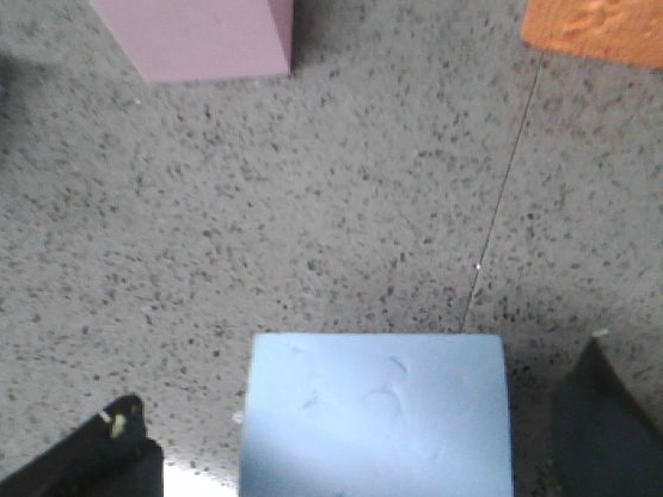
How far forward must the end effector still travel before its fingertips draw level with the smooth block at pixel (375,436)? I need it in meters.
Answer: 0.013 m ahead.
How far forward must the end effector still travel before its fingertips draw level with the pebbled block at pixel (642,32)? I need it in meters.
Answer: 0.121 m ahead.
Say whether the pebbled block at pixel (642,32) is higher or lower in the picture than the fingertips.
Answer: The pebbled block at pixel (642,32) is higher in the picture.
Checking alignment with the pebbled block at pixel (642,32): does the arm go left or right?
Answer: The answer is right.
